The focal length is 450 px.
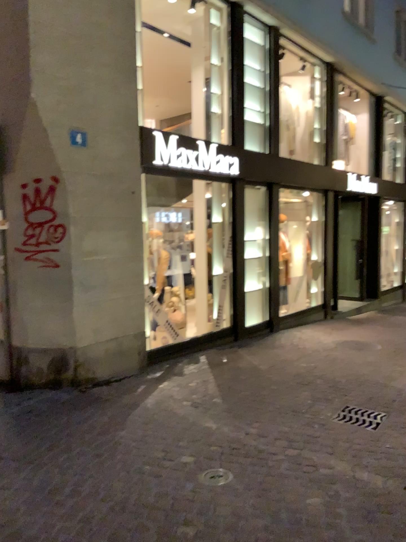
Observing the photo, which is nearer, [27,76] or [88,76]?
[27,76]

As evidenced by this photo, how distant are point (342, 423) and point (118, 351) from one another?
2.46 metres

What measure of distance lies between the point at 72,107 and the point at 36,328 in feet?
7.35

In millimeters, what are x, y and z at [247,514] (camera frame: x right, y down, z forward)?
(243, 1336, 2416)

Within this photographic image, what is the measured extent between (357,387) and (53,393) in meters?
3.06

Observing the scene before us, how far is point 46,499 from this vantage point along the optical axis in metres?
2.53

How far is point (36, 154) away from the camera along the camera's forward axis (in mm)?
4367

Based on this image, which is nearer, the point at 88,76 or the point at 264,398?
the point at 264,398

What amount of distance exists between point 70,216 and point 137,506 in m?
2.86

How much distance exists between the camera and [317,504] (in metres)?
2.52

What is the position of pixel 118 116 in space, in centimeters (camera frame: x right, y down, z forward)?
(-92, -163, 494)

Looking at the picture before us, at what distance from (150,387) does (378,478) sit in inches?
93.6

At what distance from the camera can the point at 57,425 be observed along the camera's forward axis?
357 cm

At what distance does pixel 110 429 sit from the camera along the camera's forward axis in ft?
11.5

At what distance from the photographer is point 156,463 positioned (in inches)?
117

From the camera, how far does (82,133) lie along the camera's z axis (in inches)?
179

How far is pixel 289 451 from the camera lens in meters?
3.17

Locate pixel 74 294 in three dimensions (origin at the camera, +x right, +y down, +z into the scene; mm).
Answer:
(-1292, 294, 4543)

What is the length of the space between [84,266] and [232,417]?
6.91ft

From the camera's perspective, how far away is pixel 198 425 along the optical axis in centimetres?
362
